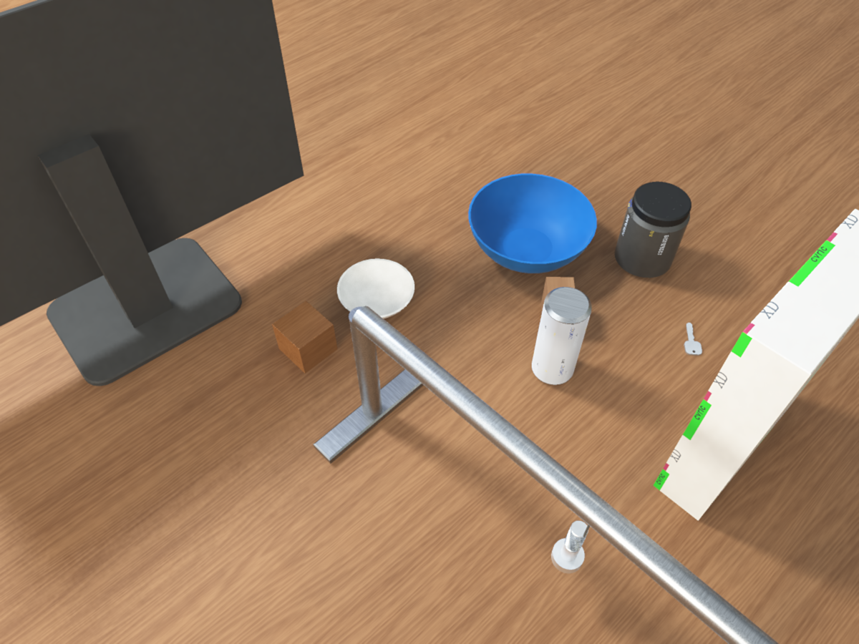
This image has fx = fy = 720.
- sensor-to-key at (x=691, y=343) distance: 930 mm.
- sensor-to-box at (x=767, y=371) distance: 586 mm.
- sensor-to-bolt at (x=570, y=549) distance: 662 mm.
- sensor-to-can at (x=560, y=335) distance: 809 mm.
